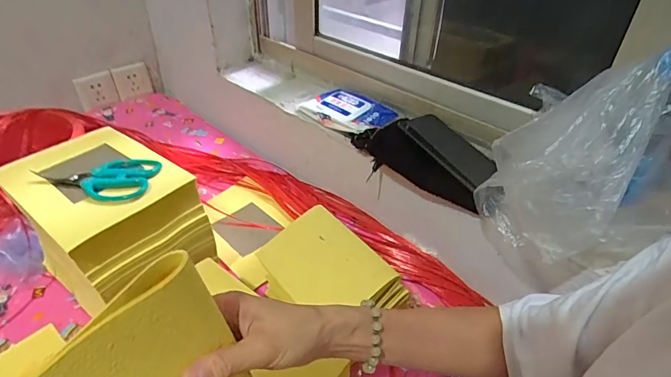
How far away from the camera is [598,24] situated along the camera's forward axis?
0.98 m

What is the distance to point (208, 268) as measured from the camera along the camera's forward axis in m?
0.50

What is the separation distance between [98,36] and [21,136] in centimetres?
40.4

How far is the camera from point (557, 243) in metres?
0.42

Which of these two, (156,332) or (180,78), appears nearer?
(156,332)

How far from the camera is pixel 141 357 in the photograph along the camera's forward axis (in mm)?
239

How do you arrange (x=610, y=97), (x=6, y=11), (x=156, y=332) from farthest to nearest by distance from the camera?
(x=6, y=11), (x=610, y=97), (x=156, y=332)

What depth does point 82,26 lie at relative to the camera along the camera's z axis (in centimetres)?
101.7

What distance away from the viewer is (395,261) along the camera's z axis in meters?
0.59

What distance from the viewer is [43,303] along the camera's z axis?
571 mm

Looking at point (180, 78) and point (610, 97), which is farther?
point (180, 78)

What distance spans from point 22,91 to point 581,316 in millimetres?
1382

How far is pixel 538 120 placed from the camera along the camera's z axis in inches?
15.25

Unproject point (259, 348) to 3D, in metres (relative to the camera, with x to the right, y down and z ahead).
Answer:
(-0.054, 0.113, 0.288)

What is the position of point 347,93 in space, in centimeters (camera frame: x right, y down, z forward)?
(2.1, -16.6, 71.1)

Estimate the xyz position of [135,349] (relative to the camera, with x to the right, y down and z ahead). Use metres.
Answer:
(-0.116, 0.093, 0.235)

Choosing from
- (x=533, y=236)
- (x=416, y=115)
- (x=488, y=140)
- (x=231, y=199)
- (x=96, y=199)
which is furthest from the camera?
(x=231, y=199)

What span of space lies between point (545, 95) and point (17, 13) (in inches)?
47.69

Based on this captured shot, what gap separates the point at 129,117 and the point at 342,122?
60.4 cm

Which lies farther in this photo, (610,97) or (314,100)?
(314,100)

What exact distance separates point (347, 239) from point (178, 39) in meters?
0.74

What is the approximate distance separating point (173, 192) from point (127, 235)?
0.07 m

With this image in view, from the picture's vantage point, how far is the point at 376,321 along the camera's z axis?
0.35 metres
